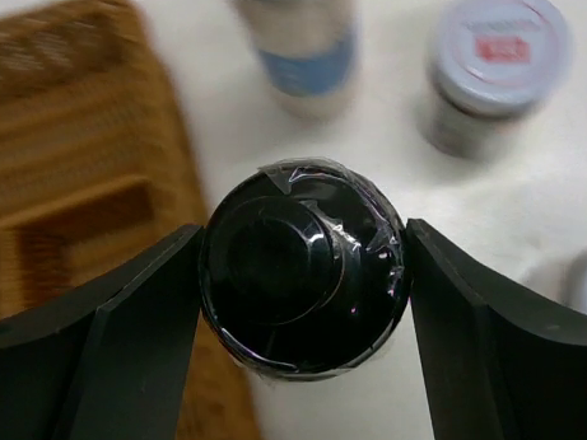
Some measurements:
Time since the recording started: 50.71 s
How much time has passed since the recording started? 50.71 s
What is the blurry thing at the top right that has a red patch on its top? A small container with a lid
How wide does the hand have to open to take the object at (294,279)? 51 millimetres
i need the depth for the object at (294,279) 113 millimetres
depth from camera for the wicker tray at (27,139) 340 millimetres
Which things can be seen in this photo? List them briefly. Gripper fingers, a shiny black round object, a brown tray or basket, blurry containers, a pale surface
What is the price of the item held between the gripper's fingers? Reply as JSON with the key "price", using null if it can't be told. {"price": null}
